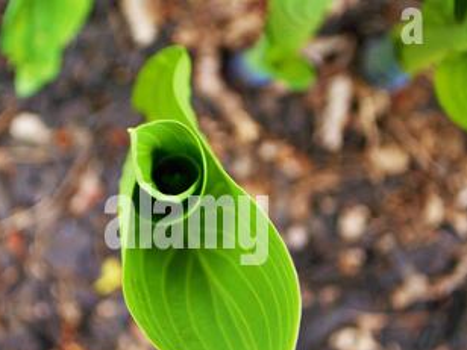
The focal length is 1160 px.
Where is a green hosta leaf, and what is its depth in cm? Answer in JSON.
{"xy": [202, 284], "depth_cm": 38.9}
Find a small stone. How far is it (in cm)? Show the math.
Pixel: (355, 343)
Opposite edges: (331, 338), (379, 347)
Span in the image = √((379 - 331)² + (347 - 338)²) = 49 px
Real span ≈ 2.5 cm
Distance from the camera = focal length · real span / span in the image = 1160 · 2.5 / 49 = 59.2 cm
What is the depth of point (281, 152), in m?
0.571
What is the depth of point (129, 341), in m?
0.592
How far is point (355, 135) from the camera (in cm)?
56.9
